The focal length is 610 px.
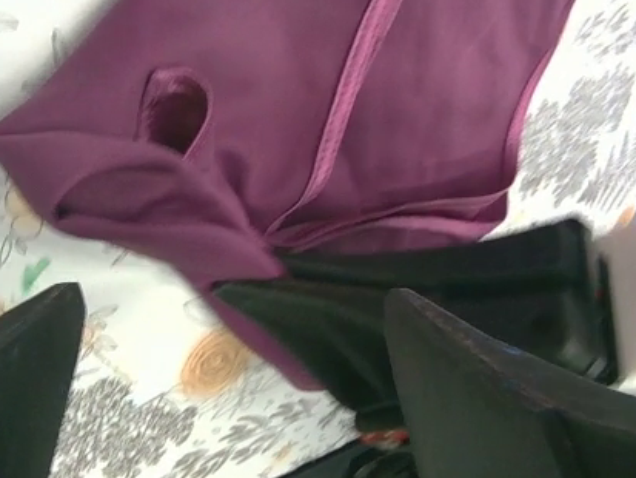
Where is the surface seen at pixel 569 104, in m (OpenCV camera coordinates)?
(0.155, -0.084, 0.397)

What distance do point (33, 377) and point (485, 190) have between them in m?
0.292

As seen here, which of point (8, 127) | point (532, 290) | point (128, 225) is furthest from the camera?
point (532, 290)

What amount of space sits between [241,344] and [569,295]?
13.9 centimetres

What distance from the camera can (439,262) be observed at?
0.224m

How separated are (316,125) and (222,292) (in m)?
0.075

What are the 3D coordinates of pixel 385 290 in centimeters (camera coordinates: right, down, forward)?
(2.3, 1.8, 22.1)

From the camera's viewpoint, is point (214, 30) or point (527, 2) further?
point (527, 2)

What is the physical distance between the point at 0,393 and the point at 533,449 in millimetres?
80

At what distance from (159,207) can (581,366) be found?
135 mm

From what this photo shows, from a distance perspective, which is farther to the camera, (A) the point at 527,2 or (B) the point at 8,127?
(A) the point at 527,2

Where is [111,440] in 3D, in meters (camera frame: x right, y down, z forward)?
(-0.086, 0.084, 0.244)

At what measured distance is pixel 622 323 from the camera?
0.673ft

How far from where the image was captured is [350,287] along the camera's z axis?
0.221m

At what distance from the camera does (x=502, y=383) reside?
91 millimetres

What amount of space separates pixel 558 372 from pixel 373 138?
185 millimetres

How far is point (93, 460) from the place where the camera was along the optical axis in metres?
0.242

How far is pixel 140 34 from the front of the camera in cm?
16.6

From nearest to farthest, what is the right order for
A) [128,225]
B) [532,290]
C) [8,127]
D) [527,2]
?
1. [8,127]
2. [128,225]
3. [532,290]
4. [527,2]

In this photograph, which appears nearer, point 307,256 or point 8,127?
point 8,127

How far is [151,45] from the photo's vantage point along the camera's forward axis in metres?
0.170

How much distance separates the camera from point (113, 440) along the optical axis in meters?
0.245

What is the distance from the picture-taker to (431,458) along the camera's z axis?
0.389 ft
